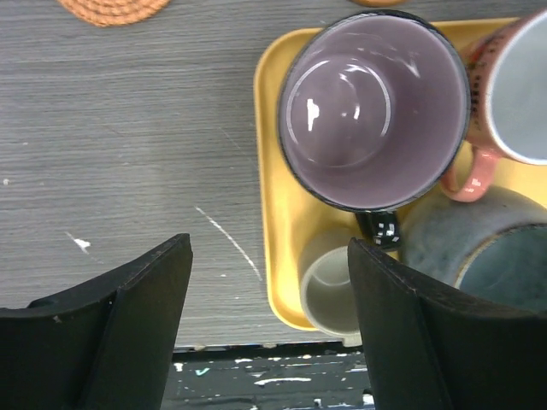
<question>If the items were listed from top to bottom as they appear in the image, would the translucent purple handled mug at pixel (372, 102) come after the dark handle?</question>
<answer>No</answer>
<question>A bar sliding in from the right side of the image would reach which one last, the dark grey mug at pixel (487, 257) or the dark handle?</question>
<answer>The dark handle</answer>
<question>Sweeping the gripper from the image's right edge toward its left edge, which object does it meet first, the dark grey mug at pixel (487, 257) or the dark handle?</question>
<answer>The dark grey mug</answer>
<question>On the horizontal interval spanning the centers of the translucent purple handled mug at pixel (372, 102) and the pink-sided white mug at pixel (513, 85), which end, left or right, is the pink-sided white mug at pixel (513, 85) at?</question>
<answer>Right</answer>
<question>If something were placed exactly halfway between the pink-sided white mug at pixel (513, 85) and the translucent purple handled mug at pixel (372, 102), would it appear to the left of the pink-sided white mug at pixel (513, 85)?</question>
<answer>Yes</answer>
